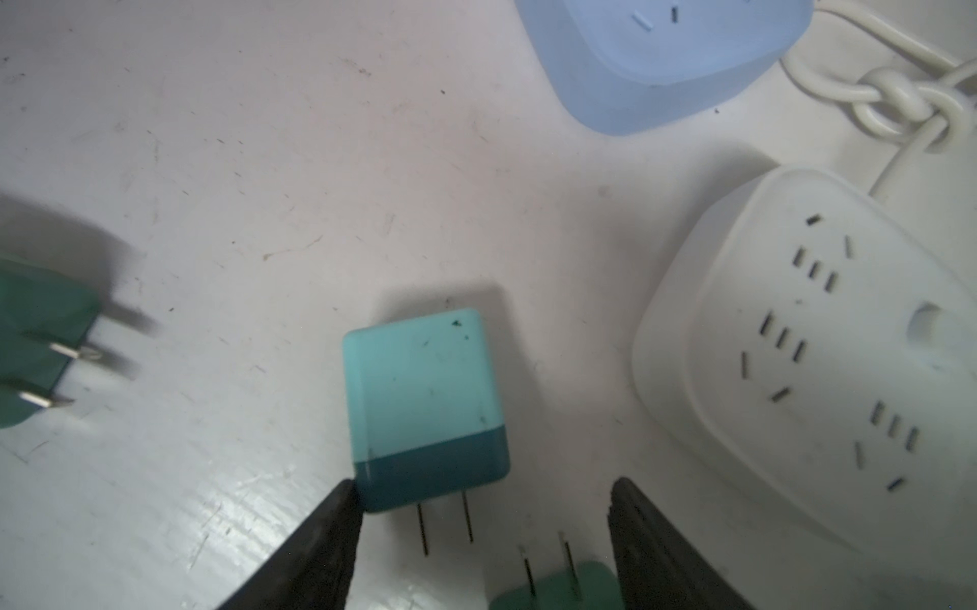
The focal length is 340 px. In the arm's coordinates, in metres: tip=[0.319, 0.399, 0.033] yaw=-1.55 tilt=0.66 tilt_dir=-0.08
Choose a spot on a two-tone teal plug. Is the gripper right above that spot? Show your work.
Two-tone teal plug: at (423, 412)
Going straight down, the gripper lands at: (483, 495)
Offset right in the image ≈ -0.017 m
Offset up in the image ≈ 0.021 m
Image right, in the arm's axes = (cos(yaw), sin(yaw)) = (cos(-1.55), sin(-1.55)) = (0.021, -1.000)
Image up, in the arm's axes = (-sin(yaw), cos(yaw)) = (1.000, 0.021)
Move = offset right × image right + offset up × image up = -0.017 × (0.021, -1.000) + 0.021 × (1.000, 0.021) = (0.021, 0.017) m
Target = tip + move = (0.319, 0.399) + (0.021, 0.017) = (0.340, 0.416) m
Distance to move = √(0.021² + 0.017²) = 0.027 m
Lined up (within 0.02 m)? 0.027 ≥ 0.02, so no
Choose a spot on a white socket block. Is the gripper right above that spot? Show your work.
White socket block: at (825, 343)
Going straight down, the gripper lands at: (483, 495)
Offset right in the image ≈ 0.104 m
Offset up in the image ≈ 0.039 m
Image right, in the arm's axes = (cos(yaw), sin(yaw)) = (cos(-1.55), sin(-1.55)) = (0.021, -1.000)
Image up, in the arm's axes = (-sin(yaw), cos(yaw)) = (1.000, 0.021)
Move = offset right × image right + offset up × image up = 0.104 × (0.021, -1.000) + 0.039 × (1.000, 0.021) = (0.041, -0.103) m
Target = tip + move = (0.319, 0.399) + (0.041, -0.103) = (0.360, 0.296) m
Distance to move = √(0.041² + (-0.103)²) = 0.111 m
Lined up (within 0.02 m)? 0.111 ≥ 0.02, so no
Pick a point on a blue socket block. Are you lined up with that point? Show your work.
Blue socket block: at (672, 57)
Going straight down, the gripper lands at: (483, 495)
Offset right in the image ≈ 0.063 m
Offset up in the image ≈ 0.127 m
Image right, in the arm's axes = (cos(yaw), sin(yaw)) = (cos(-1.55), sin(-1.55)) = (0.021, -1.000)
Image up, in the arm's axes = (-sin(yaw), cos(yaw)) = (1.000, 0.021)
Move = offset right × image right + offset up × image up = 0.063 × (0.021, -1.000) + 0.127 × (1.000, 0.021) = (0.128, -0.060) m
Target = tip + move = (0.319, 0.399) + (0.128, -0.060) = (0.447, 0.339) m
Distance to move = √(0.128² + (-0.060)²) = 0.141 m
Lined up (within 0.02 m)? 0.141 ≥ 0.02, so no
